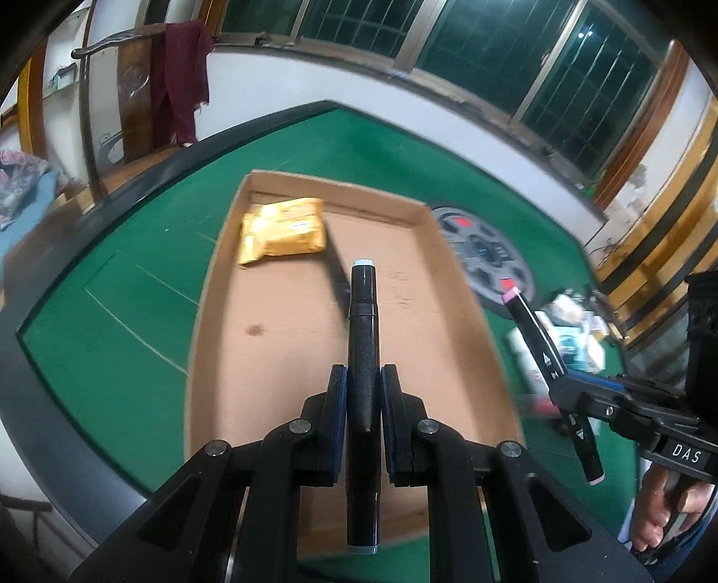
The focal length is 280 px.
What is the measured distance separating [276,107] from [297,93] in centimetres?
14.9

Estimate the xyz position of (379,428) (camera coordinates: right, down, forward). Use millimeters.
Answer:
(8, 51, 105)

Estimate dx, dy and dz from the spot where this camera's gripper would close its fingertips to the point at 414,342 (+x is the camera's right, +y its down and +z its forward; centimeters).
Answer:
(4.3, -0.5, 8.4)

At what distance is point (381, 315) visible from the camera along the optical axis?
0.218 m

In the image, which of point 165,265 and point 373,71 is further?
point 373,71

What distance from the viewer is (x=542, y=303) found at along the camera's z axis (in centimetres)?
33.4

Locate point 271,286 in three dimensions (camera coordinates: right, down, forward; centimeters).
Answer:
(-6.8, -1.4, 20.1)

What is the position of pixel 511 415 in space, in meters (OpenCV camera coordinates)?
(0.110, 0.081, 0.167)

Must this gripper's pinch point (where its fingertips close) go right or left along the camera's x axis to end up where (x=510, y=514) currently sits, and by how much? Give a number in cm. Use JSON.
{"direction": "right", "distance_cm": 3.7}

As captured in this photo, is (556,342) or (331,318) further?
(556,342)

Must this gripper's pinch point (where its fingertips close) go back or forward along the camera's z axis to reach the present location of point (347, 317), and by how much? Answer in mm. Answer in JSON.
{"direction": "forward", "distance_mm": 75}

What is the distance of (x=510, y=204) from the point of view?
545 millimetres

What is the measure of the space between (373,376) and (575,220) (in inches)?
64.83

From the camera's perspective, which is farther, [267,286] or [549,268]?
[549,268]

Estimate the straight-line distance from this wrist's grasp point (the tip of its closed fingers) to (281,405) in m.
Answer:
0.059

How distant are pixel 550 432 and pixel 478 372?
121 mm

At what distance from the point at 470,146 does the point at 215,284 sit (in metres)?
1.347

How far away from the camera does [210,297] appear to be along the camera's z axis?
0.146m

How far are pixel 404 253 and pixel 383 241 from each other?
26 mm

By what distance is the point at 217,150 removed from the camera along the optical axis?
28.9cm

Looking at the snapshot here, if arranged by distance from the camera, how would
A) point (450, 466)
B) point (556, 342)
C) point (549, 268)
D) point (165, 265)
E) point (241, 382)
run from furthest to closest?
point (549, 268)
point (556, 342)
point (165, 265)
point (241, 382)
point (450, 466)

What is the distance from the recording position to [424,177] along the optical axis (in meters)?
0.441

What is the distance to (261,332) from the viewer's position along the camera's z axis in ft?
0.584

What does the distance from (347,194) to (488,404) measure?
0.765 feet

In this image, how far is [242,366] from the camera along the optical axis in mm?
160

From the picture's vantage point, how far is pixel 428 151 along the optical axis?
55.7cm

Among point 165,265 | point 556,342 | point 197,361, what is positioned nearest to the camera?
point 197,361
